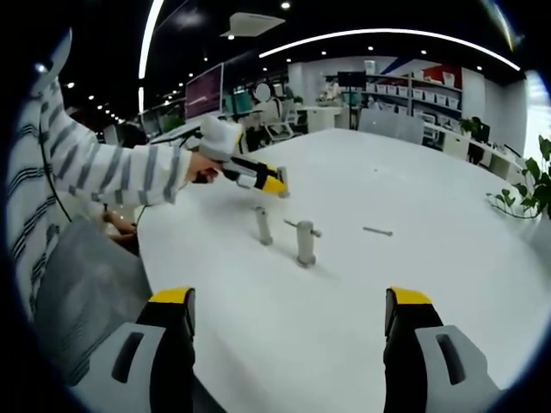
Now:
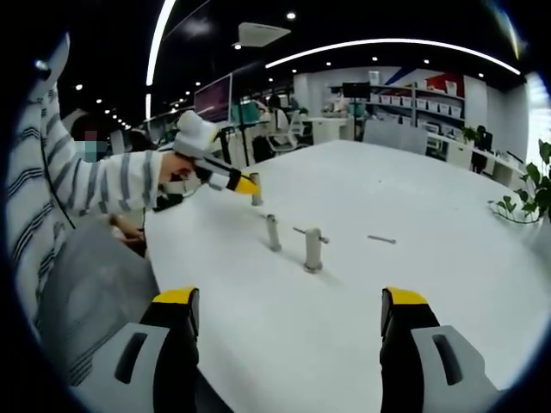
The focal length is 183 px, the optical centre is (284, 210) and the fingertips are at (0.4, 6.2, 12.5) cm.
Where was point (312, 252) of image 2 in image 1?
[304, 246]
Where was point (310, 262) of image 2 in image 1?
[302, 256]
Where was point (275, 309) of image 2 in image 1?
[267, 306]
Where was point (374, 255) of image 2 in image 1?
[369, 248]
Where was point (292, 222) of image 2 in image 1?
[282, 214]
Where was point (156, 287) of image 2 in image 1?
[148, 286]
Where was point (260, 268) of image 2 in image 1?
[252, 263]
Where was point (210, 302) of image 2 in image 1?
[206, 300]
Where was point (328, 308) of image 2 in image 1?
[322, 305]
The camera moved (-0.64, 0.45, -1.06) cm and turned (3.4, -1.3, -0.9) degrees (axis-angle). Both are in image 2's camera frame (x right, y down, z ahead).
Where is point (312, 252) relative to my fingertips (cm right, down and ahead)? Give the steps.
Same point in image 1: (304, 246)
Lens distortion: small
Without the rotation = (304, 246) rotated by (-3.4, 1.3, 0.9) degrees = (308, 258)
Disparity in y = 258 - 252 = 6 px, too small to triangulate
Depth by eye ≈ 23.0 cm
Right of the camera = (x - centre x) · depth / focal length = (312 - 284) · 23.0 / 183 = 3.5 cm
Down from the camera = (y - centre y) · depth / focal length = (252 - 210) · 23.0 / 183 = 5.3 cm
Offset = (right, down, depth) - fingertips = (3.5, 5.3, 23.0) - (0.4, 6.2, 12.5) = (3.1, -0.9, 10.5) cm
Would closing now pinch that exact spot? no
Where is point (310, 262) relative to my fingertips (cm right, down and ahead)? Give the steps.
Same point in image 1: (302, 256)
Lens distortion: small
Without the rotation = (302, 256) rotated by (-3.4, 1.3, 0.9) degrees = (306, 268)
Disparity in y = 268 - 262 = 6 px, too small to triangulate
Depth by eye ≈ 23.9 cm
Right of the camera ≈ 3.5 cm
Down from the camera ≈ 7.1 cm
Offset = (right, down, depth) - fingertips = (3.5, 7.1, 23.9) - (0.4, 6.2, 12.5) = (3.1, 0.9, 11.4) cm
Would closing now pinch that exact spot? no
